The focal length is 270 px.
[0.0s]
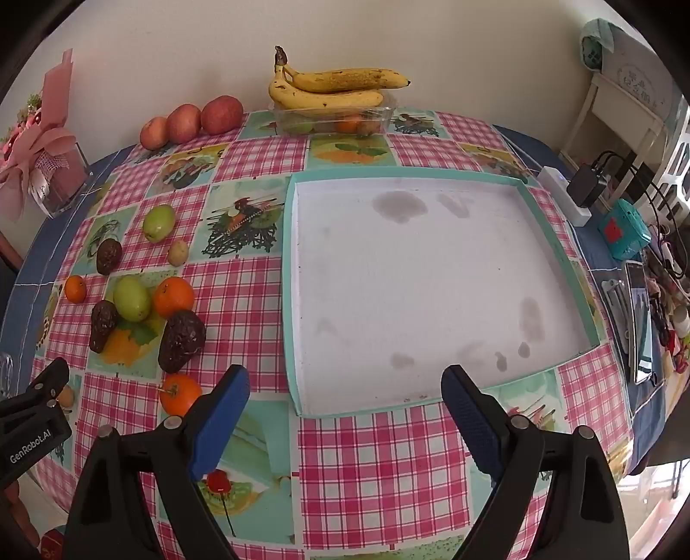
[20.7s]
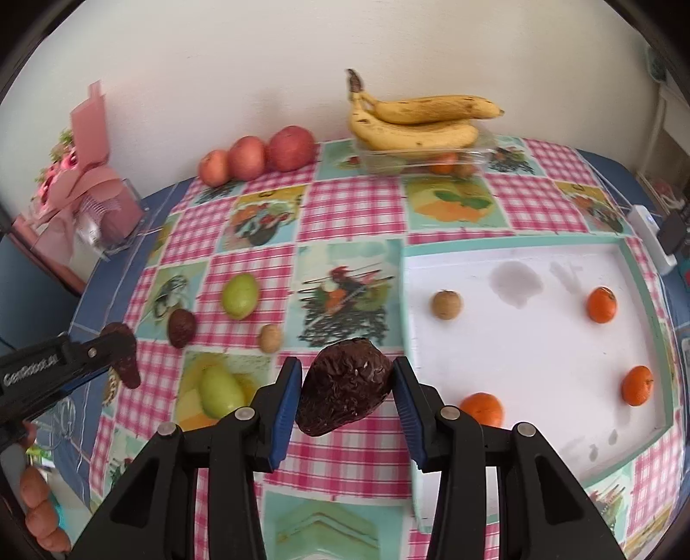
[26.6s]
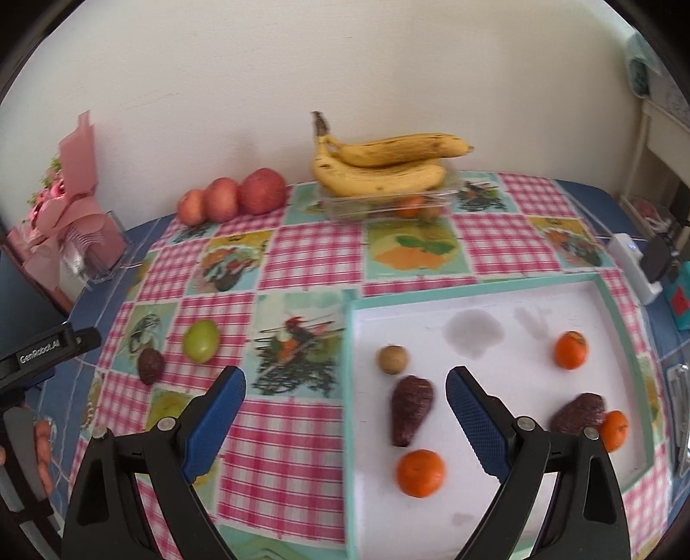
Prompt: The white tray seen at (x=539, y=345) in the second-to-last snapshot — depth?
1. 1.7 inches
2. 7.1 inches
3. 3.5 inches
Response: 2. 7.1 inches

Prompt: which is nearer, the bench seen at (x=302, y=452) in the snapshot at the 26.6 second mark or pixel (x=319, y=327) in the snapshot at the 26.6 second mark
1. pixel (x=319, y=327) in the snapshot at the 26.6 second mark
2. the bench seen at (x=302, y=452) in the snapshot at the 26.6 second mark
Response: 2. the bench seen at (x=302, y=452) in the snapshot at the 26.6 second mark

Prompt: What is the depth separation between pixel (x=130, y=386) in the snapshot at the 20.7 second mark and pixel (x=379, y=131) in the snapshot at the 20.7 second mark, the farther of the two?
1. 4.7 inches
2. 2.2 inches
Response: 1. 4.7 inches

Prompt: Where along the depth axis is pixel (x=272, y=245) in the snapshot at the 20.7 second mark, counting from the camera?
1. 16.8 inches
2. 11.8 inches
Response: 2. 11.8 inches

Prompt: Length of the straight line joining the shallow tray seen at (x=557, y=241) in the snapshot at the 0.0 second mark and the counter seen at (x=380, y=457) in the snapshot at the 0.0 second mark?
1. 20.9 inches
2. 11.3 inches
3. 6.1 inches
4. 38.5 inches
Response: 2. 11.3 inches

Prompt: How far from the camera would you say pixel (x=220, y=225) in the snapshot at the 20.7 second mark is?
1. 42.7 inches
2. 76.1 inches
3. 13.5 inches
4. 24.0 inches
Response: 3. 13.5 inches

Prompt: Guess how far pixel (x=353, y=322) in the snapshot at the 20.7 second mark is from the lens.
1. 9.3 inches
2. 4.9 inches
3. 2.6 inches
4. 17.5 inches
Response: 1. 9.3 inches

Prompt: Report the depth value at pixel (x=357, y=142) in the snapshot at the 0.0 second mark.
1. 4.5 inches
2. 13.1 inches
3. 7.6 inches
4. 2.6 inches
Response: 2. 13.1 inches

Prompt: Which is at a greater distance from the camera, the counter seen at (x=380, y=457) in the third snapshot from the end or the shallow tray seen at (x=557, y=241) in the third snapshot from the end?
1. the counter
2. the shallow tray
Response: 2. the shallow tray

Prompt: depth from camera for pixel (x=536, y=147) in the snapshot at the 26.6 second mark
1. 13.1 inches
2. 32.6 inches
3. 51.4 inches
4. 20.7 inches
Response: 1. 13.1 inches

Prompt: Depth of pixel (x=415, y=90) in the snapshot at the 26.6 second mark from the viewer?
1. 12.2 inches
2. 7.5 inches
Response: 1. 12.2 inches

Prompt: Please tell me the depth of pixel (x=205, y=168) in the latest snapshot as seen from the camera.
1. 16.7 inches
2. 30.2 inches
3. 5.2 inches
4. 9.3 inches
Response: 1. 16.7 inches

